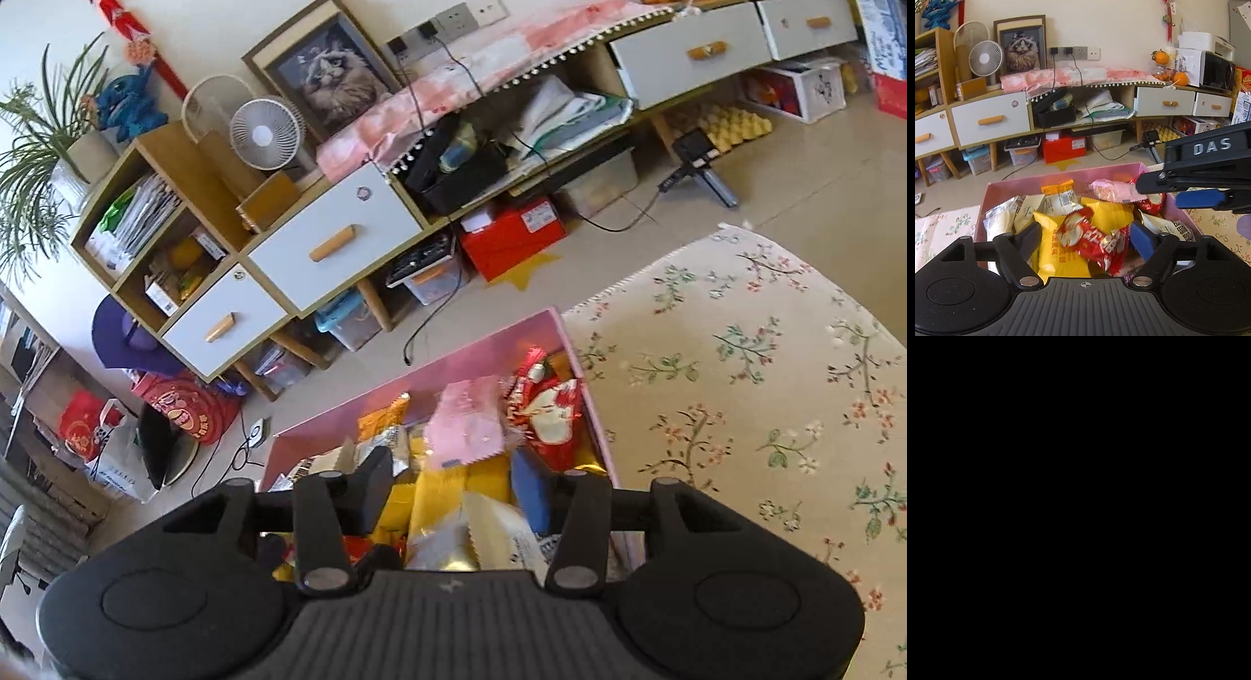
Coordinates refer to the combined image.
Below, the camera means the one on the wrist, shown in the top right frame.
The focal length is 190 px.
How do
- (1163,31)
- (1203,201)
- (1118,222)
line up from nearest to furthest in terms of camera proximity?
1. (1203,201)
2. (1118,222)
3. (1163,31)

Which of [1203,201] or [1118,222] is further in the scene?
[1118,222]

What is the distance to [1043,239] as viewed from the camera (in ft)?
0.586

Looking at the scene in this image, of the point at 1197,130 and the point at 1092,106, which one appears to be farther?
the point at 1197,130

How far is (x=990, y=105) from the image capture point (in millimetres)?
760

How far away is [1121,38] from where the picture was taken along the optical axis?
1.022m

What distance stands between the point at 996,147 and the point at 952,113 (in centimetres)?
29.6

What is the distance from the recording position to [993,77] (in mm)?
849

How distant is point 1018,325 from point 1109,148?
110.8 cm

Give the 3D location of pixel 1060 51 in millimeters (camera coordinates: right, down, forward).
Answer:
(-129, -672, 958)

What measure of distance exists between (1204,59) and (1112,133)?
31.43 inches

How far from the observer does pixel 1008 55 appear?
875 millimetres

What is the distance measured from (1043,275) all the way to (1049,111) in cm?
81.1

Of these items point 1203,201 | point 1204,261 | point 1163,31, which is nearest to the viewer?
point 1204,261

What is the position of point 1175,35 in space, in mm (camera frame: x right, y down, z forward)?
(669, -994, 1053)

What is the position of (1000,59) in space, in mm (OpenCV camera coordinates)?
(-395, -529, 763)

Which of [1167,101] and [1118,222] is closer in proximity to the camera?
[1118,222]

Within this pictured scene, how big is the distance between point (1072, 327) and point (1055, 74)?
0.947 metres

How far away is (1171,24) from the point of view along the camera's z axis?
1001 millimetres

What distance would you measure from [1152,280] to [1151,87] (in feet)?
3.514

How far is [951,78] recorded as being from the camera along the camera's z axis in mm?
695

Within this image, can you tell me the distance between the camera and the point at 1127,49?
1.069 m

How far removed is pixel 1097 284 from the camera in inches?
2.26
